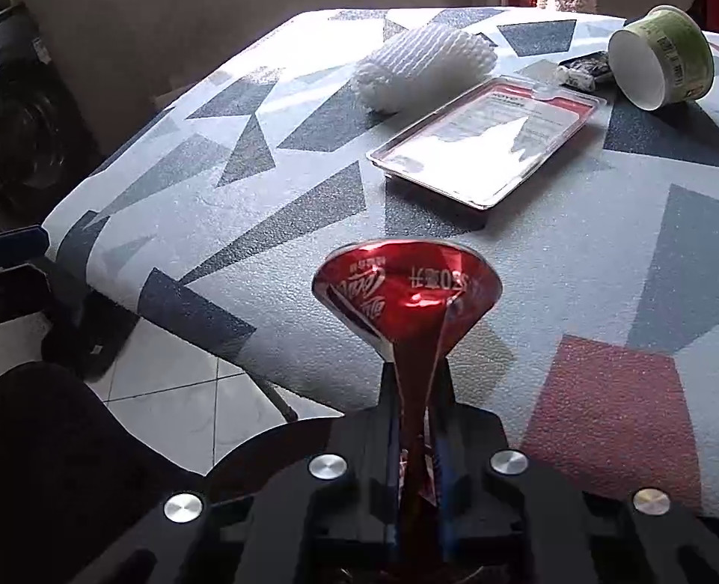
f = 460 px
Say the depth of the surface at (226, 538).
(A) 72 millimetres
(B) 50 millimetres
A
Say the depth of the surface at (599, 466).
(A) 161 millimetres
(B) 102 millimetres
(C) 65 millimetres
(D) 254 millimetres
A
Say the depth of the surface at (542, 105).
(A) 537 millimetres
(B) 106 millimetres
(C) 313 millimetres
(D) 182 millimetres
C
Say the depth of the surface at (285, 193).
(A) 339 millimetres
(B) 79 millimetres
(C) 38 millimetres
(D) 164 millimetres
A
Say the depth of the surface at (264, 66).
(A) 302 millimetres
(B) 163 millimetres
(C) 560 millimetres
C
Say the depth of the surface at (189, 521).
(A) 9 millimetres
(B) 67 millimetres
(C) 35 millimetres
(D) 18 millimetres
B
